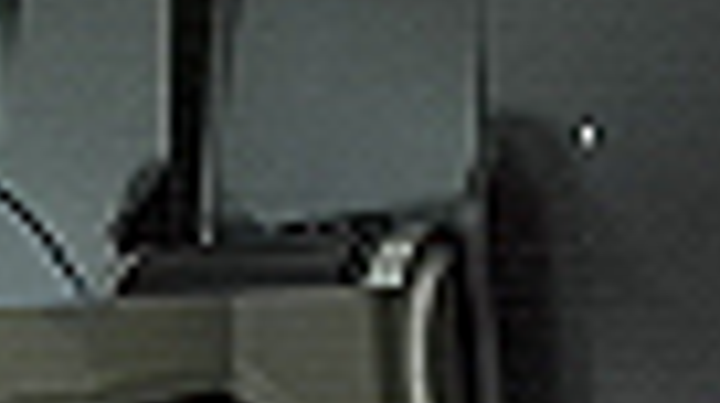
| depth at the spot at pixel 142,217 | 543 millimeters |
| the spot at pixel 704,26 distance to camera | 421 millimeters |
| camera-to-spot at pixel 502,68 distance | 454 millimeters |
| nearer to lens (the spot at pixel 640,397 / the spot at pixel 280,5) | the spot at pixel 640,397 |
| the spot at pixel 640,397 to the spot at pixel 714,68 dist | 146 millimeters |
